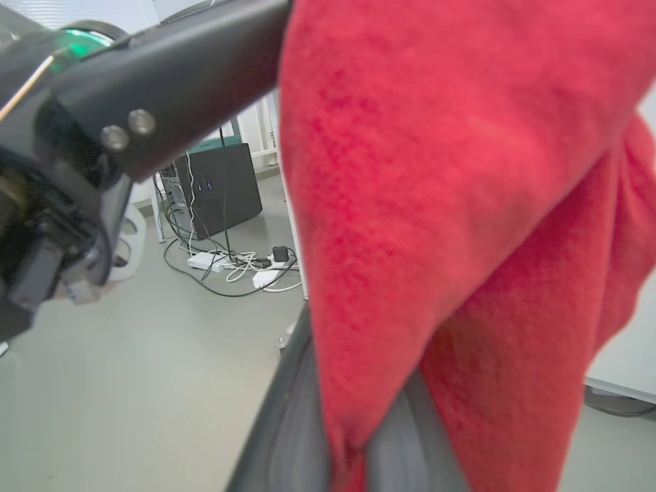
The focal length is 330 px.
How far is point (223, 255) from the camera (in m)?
1.560
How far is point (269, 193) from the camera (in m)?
2.919
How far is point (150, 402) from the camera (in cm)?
80.4
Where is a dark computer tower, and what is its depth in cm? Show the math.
Location: (215, 180)
Endpoints: (208, 149), (232, 225)
Apparent span = √((232 - 208)² + (225 - 149)²) = 80 px
Real span ≈ 48.1 cm
Depth = focal length · real span / apparent span = 330 · 48.1 / 80 = 198.4 cm
